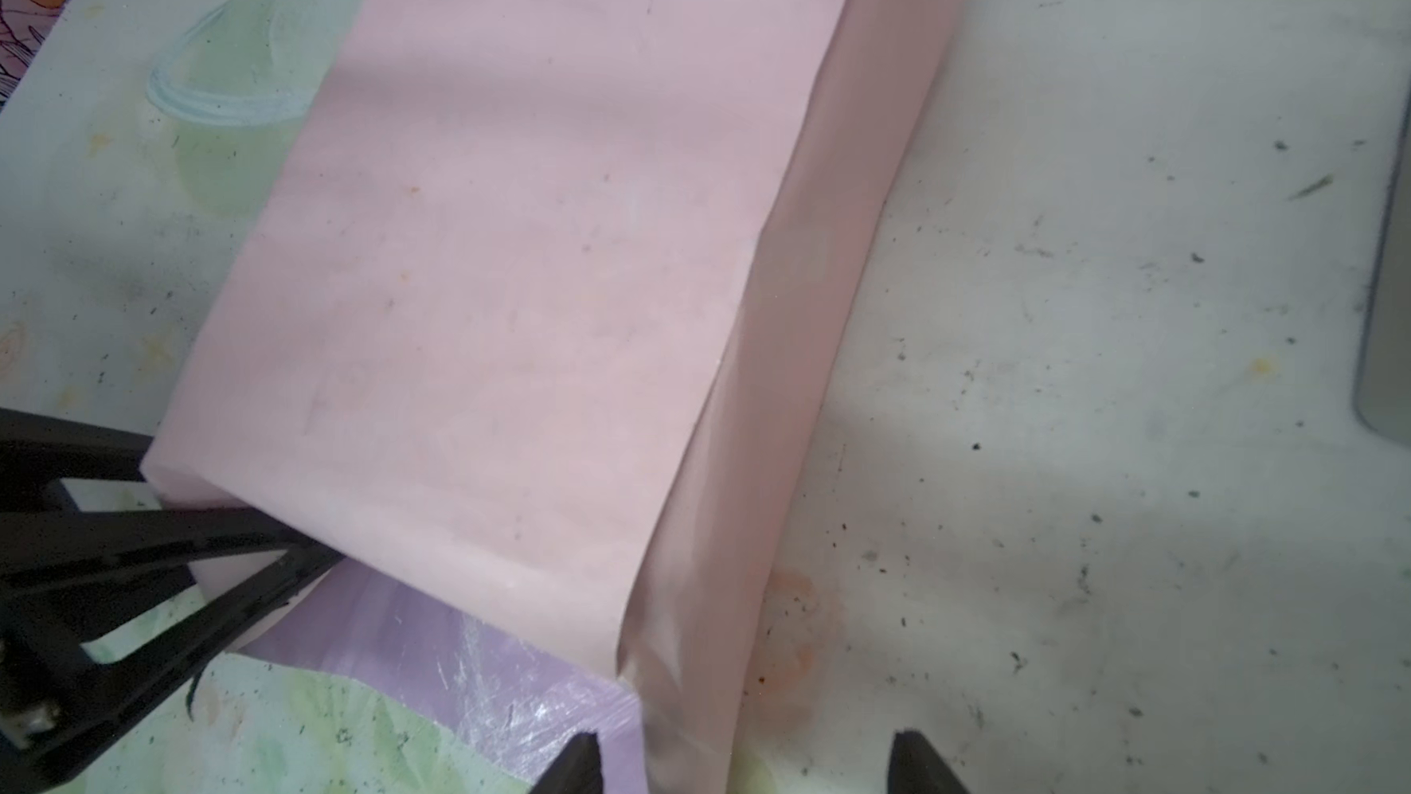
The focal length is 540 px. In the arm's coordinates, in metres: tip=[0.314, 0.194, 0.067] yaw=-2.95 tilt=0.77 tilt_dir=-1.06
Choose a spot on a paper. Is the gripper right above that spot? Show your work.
Paper: pixel (507, 373)
Spot straight below the gripper: (802, 705)
Gap right in the image ≈ -0.038 m
Gap up in the image ≈ 0.064 m
Image right, in the arm's axes = (cos(yaw), sin(yaw)) = (cos(-2.95), sin(-2.95)) = (-0.982, -0.190)
Image up, in the arm's axes = (-sin(yaw), cos(yaw)) = (0.190, -0.982)
Move = gap right * image right + gap up * image up = -0.038 * (-0.982, -0.190) + 0.064 * (0.190, -0.982) = (0.049, -0.056) m
Goal = tip + move = (0.314, 0.194) + (0.049, -0.056) = (0.363, 0.138) m
Distance to move = sqrt(0.049^2 + (-0.056)^2) = 0.074 m
Lined up (within 0.02 m)? 0.074 >= 0.02, so no
